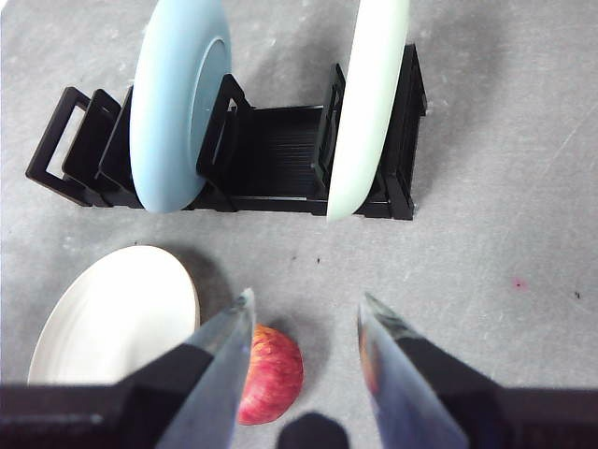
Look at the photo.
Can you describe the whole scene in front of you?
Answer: A black rack stands on a grey, speckled surface, holding a light blue plate and a pale green plate upright. Nearer my gripper are a white dish and a round red object that looks like a fruit. The two gripper fingers are visible at the bottom of the view.
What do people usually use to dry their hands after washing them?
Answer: A towel.
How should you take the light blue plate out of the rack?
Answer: I should grip it gently by its rim and lift it straight up out of its slot.
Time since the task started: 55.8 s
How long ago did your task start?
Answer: My task started 55.8 seconds ago.
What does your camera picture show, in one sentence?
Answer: It shows a black rack with two plates standing in it, with a white dish and a red, fruit-like object on the grey surface near my gripper.
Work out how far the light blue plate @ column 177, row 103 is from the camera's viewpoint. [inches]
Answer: ~11.7 inches
